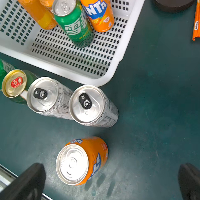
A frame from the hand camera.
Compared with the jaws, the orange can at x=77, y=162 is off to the left.
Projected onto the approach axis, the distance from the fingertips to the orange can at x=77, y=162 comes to nine centimetres.
